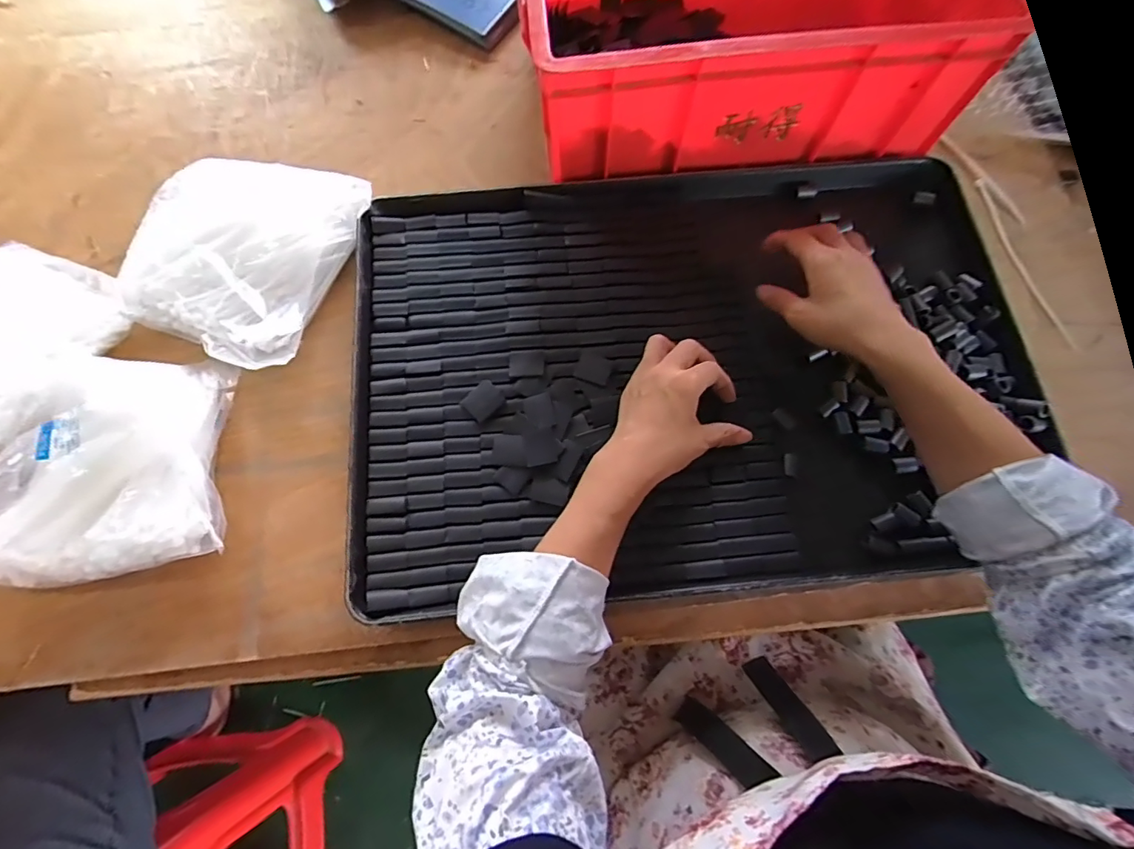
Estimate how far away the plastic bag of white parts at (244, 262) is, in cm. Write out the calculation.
Edges: (301, 167), (210, 358)
Actual span ≈ 20.0 cm
Apparent span = √((301 - 210)² + (358 - 167)²) = 212 px
Focal length ≈ 500 px
Depth = focal length × actual span / apparent span = 500 × 20.0 / 212 = 47.2 cm
